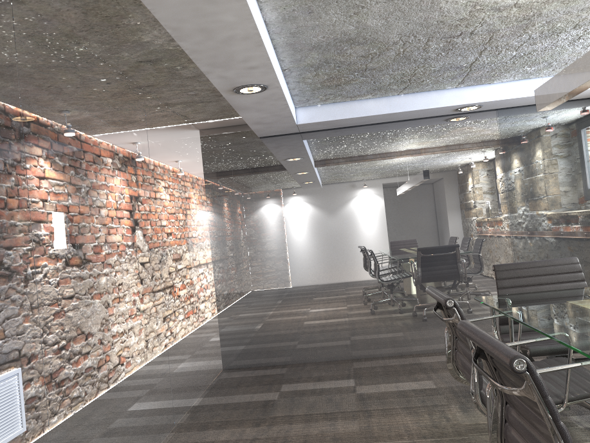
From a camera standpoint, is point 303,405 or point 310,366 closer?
point 303,405

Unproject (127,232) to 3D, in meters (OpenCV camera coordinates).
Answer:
(-0.92, 0.06, 3.11)

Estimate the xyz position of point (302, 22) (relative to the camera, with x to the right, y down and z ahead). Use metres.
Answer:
(0.04, -0.97, 2.77)

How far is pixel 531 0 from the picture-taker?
9.26ft

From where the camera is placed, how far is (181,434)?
343cm

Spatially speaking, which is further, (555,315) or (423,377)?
(423,377)

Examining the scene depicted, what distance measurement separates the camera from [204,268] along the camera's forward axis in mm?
4760

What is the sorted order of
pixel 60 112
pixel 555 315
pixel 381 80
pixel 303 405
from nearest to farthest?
pixel 555 315
pixel 60 112
pixel 303 405
pixel 381 80

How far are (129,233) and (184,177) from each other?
137 cm

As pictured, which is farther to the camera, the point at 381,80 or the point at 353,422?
the point at 381,80

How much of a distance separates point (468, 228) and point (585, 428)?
222 centimetres

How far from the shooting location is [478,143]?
4920 millimetres

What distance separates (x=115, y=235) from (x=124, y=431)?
97 cm

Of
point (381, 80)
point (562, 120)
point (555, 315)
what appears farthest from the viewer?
point (562, 120)

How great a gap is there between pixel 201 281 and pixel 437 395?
2.01m

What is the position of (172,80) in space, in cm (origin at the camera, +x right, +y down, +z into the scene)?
(-76, -87, 351)

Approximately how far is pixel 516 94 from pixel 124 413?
3.64 meters

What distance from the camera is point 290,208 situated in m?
5.03

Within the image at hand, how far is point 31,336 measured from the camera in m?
2.06

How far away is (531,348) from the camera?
2.77m

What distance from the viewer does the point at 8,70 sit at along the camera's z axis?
208cm

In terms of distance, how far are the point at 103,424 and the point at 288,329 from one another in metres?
2.57

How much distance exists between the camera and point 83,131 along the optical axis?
2.68 metres
